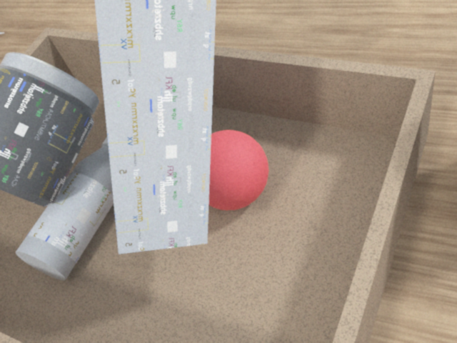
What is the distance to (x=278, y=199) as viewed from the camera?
432 millimetres

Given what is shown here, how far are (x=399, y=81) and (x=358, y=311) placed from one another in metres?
0.190

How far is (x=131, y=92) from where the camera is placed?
0.275m

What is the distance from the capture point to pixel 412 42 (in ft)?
1.675

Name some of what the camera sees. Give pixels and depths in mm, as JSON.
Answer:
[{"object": "bottle", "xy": [71, 217], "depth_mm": 419}, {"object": "ball", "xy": [235, 170], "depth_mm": 388}]

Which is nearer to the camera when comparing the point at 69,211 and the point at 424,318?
the point at 424,318

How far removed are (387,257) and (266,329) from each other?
10.1 centimetres

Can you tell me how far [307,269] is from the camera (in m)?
0.388

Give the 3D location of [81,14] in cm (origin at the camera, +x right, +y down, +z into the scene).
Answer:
(-20.1, -21.5, 68.9)

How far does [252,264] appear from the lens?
0.401 m

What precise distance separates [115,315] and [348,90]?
0.868ft

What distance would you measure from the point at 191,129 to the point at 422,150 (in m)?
0.222

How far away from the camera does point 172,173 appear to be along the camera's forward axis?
31.0 cm

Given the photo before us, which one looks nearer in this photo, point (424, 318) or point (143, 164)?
point (143, 164)

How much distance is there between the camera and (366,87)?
1.340 feet

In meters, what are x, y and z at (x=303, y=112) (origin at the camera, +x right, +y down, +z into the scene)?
(0.069, -0.055, 0.467)

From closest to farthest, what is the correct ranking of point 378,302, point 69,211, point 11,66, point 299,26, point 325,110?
point 378,302
point 11,66
point 69,211
point 325,110
point 299,26

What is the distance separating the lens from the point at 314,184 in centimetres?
43.2
